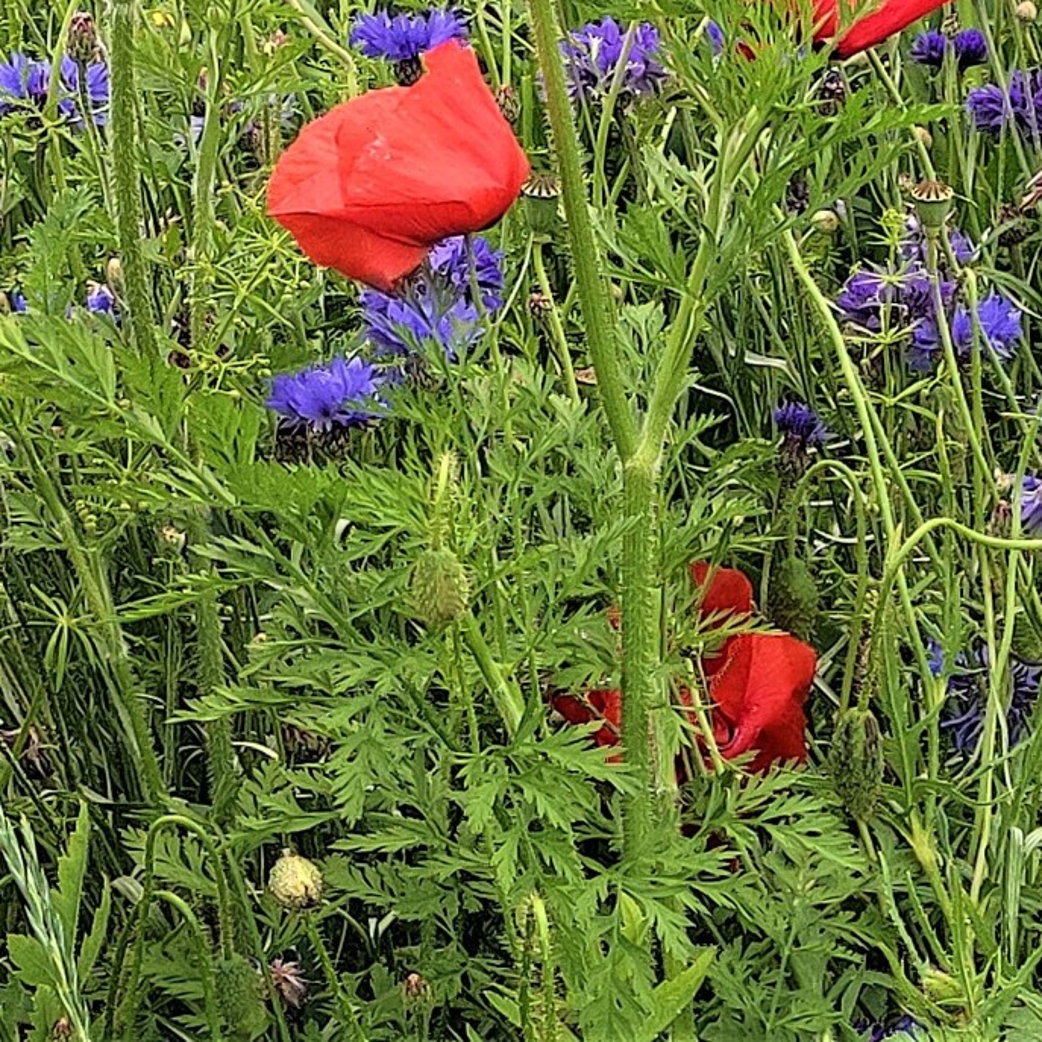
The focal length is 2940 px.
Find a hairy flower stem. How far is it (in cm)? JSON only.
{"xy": [128, 131], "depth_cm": 62.4}
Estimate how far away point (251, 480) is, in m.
0.571
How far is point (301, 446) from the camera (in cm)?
66.3
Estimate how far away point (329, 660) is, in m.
0.591
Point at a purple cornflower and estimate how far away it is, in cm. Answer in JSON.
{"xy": [437, 301], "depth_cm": 62.6}
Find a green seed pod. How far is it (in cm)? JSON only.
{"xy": [857, 763], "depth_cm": 63.3}
